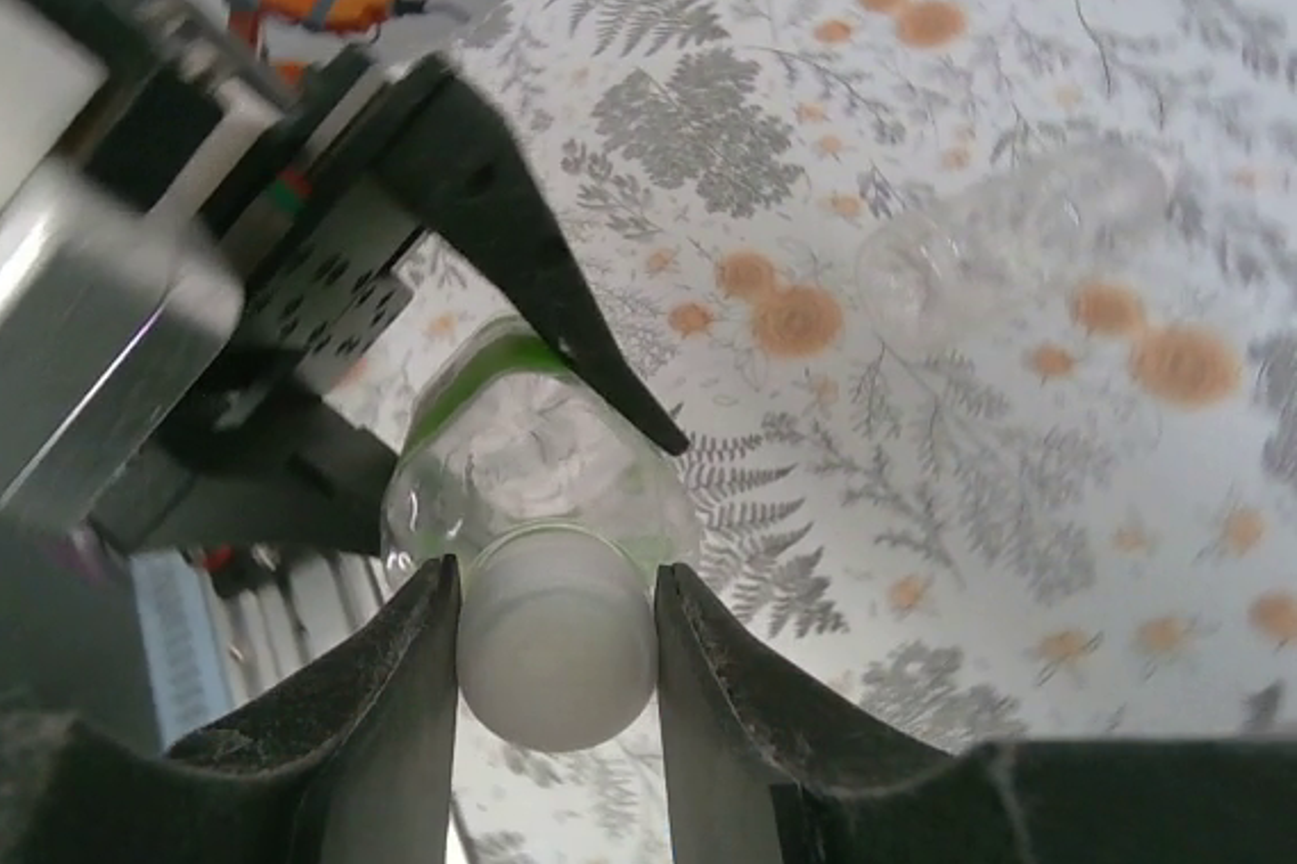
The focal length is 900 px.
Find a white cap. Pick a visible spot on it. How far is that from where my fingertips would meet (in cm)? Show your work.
Where the fingertips would meet: pixel (561, 579), depth: about 14.9 cm
White cap: pixel (552, 646), depth: about 13.4 cm
Ahead = object depth - fingertip depth = 13.4 - 14.9 = -1.5 cm
Right of the fingertips: about -0.1 cm
Down from the fingertips: about 0.8 cm
Total distance = sqrt(ahead^2 + right^2 + down^2) = sqrt((-1.5)^2 + (-0.1)^2 + 0.8^2) = 1.7 cm
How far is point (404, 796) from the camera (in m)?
0.089
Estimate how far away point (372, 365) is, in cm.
53.1
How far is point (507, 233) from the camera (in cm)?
16.9
